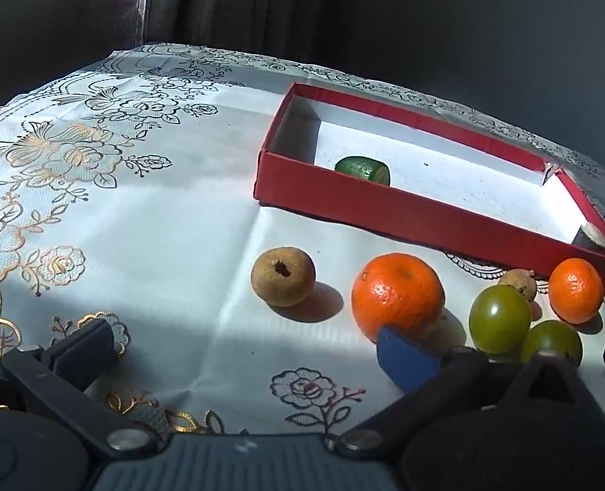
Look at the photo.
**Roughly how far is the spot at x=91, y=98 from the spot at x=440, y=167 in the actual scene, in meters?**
0.350 meters

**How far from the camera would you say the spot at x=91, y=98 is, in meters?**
0.336 meters

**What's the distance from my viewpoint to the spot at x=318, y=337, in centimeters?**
17.6 centimeters

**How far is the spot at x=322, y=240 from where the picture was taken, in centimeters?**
23.7 centimeters

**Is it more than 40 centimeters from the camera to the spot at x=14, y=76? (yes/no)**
yes

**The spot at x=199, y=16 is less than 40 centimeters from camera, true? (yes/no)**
no

